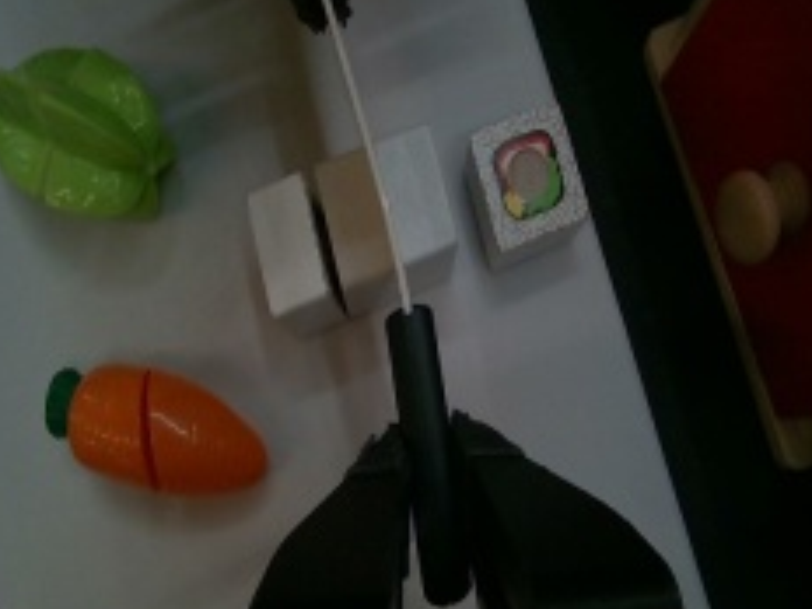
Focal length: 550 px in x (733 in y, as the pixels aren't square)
**To slide the carrot away from the centre of the photo, which side of it should I push, right or left?**
Right.

**Would the carrot be cut away before the middle if you cropped the photo bit by bit from its right side?**
No.

